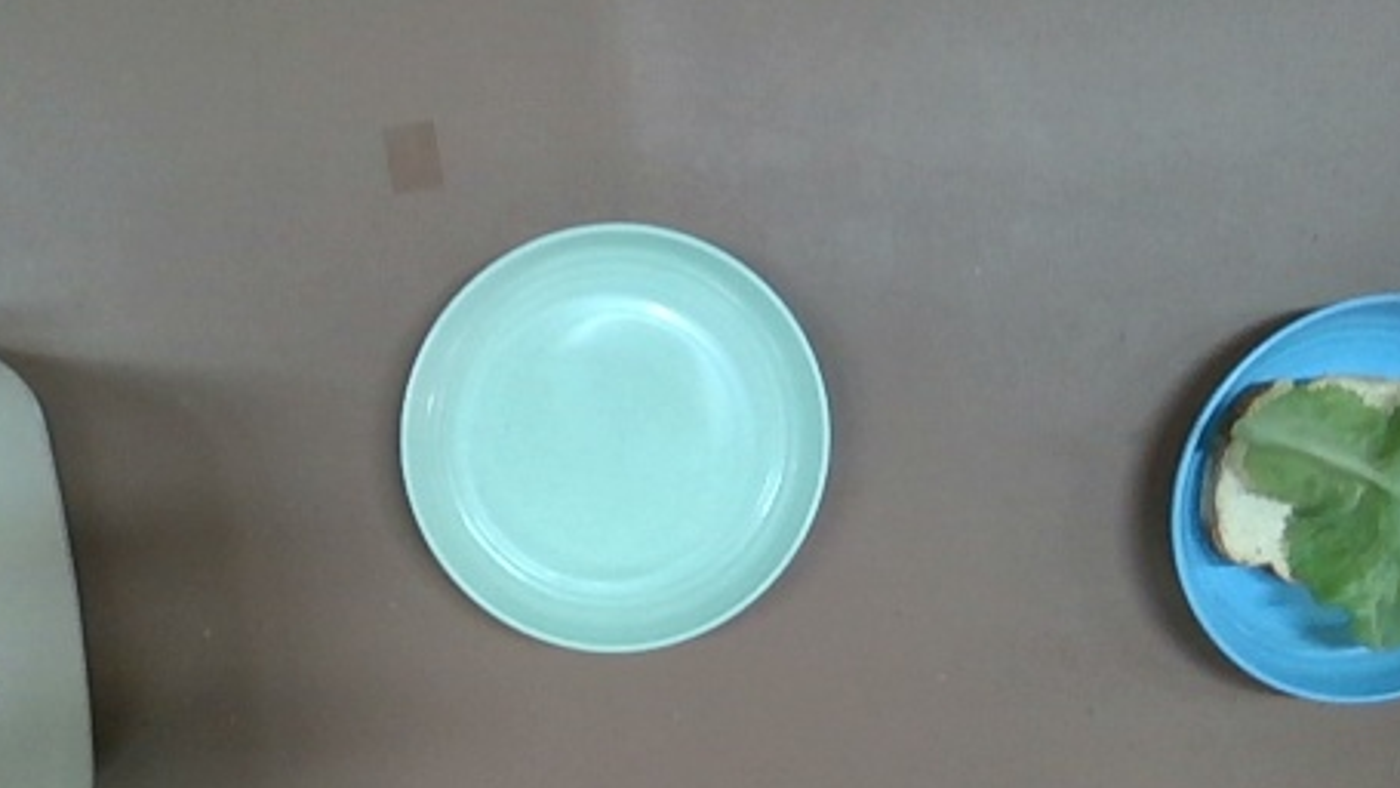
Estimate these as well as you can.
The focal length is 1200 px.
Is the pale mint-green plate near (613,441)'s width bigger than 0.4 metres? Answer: No.
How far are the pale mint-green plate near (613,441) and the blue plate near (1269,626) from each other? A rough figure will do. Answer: 0.34 metres or so.
